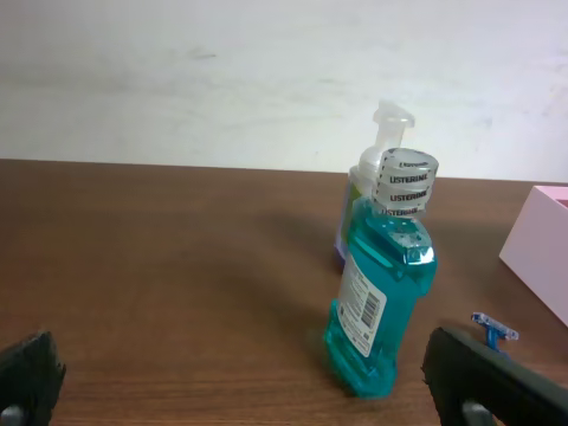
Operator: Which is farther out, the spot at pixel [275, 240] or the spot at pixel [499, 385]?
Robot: spot at pixel [275, 240]
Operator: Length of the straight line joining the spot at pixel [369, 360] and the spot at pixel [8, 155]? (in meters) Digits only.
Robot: 0.614
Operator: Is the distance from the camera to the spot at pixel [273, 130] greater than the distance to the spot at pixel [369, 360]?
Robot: yes
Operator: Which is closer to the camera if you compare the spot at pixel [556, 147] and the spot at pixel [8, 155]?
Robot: spot at pixel [8, 155]
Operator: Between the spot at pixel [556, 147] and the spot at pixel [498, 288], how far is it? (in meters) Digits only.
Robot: 0.389
